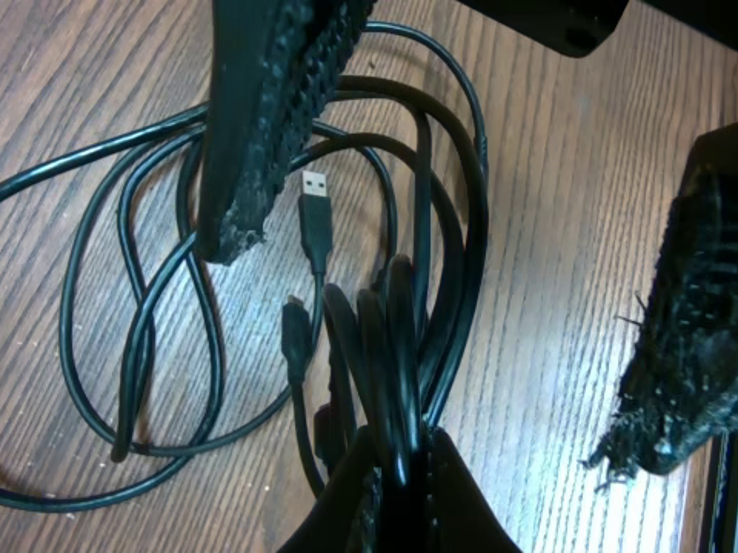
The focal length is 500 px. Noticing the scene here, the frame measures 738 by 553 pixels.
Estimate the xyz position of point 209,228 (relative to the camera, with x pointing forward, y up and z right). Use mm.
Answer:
(83, 8, -25)

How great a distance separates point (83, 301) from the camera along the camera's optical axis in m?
0.218

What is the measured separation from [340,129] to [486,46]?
0.323 feet

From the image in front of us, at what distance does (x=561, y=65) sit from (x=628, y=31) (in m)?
0.055

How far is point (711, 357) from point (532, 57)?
0.801 feet

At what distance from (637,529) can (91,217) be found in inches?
11.30

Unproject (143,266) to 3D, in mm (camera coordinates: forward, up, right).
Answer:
(224, 4, -96)

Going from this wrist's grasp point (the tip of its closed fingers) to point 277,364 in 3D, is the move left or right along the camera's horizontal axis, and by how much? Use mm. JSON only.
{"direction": "left", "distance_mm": 47}

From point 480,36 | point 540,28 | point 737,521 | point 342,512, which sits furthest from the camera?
point 480,36

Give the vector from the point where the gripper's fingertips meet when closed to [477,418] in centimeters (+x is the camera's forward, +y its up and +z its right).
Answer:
(13.3, -3.2, 4.3)

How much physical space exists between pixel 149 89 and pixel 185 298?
100mm

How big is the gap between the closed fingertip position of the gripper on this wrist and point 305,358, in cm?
13.2

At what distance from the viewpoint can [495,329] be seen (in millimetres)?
238

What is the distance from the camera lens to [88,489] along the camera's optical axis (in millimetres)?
204

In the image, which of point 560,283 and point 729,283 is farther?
point 560,283

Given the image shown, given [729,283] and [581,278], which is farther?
[581,278]

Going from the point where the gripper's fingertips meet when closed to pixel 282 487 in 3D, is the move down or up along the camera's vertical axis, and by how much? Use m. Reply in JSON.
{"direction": "down", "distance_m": 0.055}

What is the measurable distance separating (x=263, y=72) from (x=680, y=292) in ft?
0.259

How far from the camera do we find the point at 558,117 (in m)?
0.267

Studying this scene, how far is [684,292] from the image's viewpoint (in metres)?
0.084

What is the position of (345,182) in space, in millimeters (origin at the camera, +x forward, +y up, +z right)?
(243, 45, -11)

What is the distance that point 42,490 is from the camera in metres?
0.202

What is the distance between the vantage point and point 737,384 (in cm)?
7.1

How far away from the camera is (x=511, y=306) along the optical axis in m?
0.241

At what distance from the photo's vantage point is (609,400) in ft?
0.784

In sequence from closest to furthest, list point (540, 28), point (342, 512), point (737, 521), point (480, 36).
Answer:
point (342, 512) < point (540, 28) < point (737, 521) < point (480, 36)
